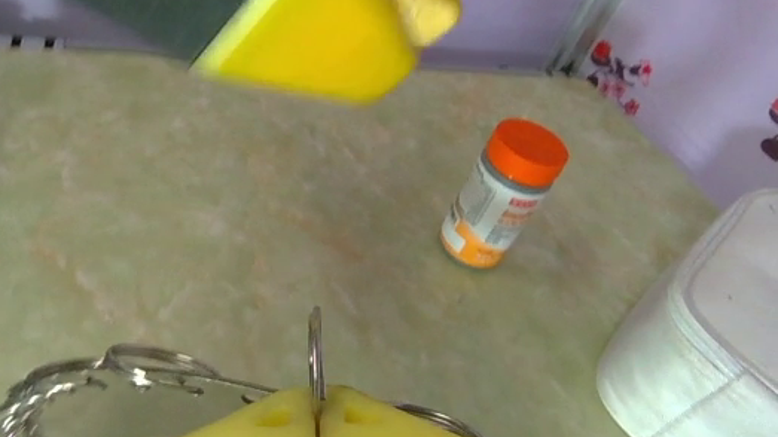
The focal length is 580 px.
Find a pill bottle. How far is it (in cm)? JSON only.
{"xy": [521, 162], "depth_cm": 37.5}
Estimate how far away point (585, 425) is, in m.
0.363
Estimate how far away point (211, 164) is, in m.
0.465
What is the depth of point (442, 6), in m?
0.161
